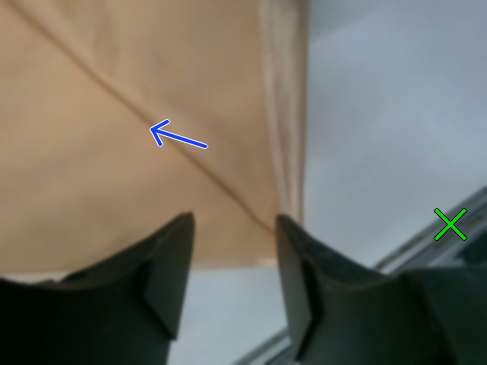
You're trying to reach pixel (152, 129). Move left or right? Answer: Left.
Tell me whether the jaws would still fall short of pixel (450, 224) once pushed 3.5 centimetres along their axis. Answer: Yes.
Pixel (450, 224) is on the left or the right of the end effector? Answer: Right.
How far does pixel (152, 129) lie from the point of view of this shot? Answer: 22.3 centimetres.
